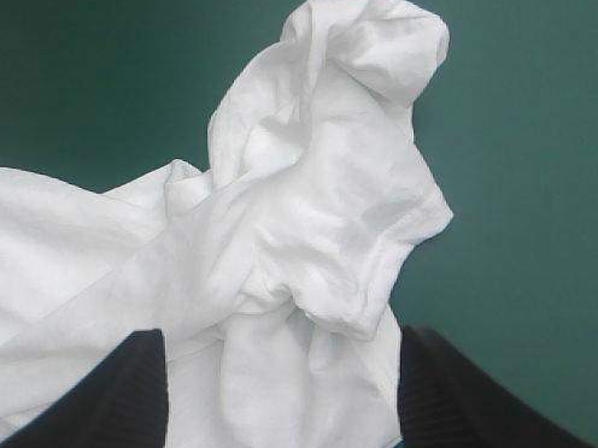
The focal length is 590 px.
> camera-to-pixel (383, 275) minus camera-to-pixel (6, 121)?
roughly -54 millimetres
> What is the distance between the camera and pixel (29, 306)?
roughly 350 millimetres
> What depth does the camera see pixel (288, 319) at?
roughly 338 millimetres
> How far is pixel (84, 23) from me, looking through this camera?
roughly 377 millimetres
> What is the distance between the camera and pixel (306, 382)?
roughly 336 millimetres
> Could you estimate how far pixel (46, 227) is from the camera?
roughly 355 millimetres
